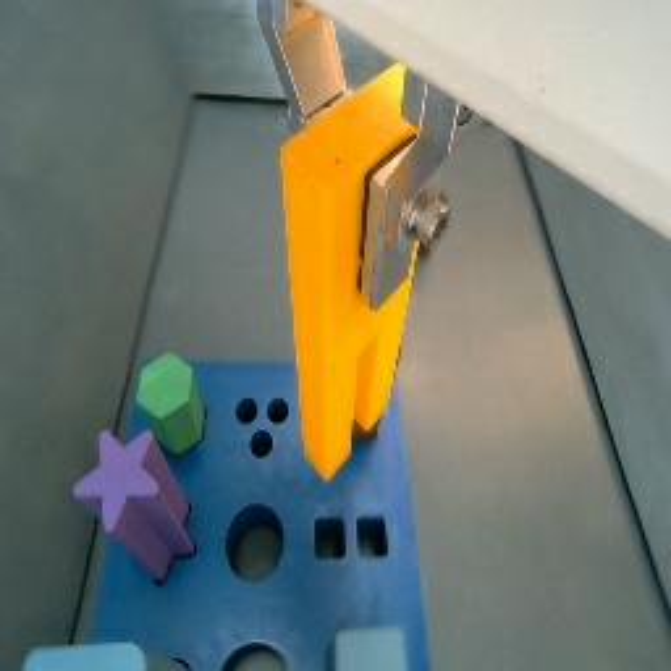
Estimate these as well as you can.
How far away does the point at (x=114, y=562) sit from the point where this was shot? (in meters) Roughly 0.293 meters
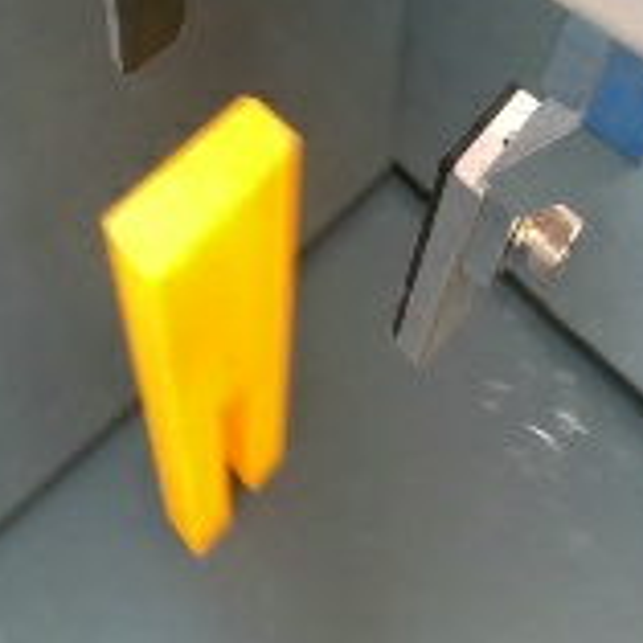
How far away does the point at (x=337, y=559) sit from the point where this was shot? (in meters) Roughly 0.281 meters
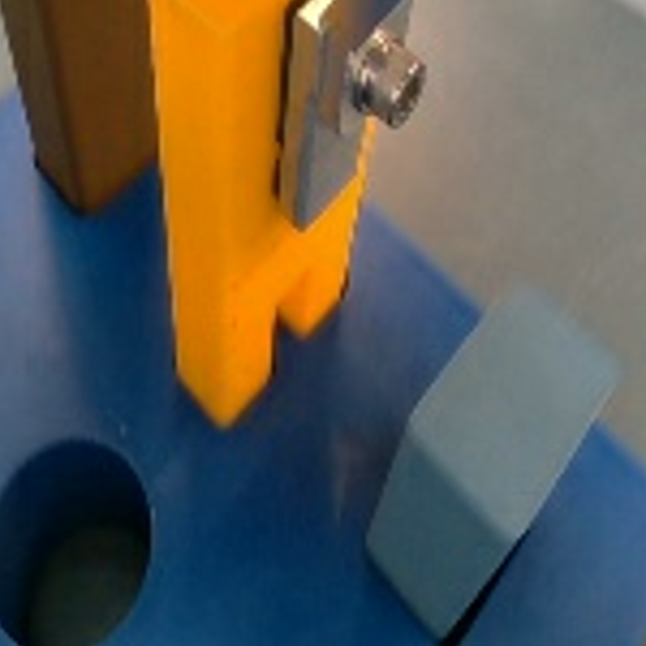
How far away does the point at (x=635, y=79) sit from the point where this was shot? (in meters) Roughly 0.347 meters
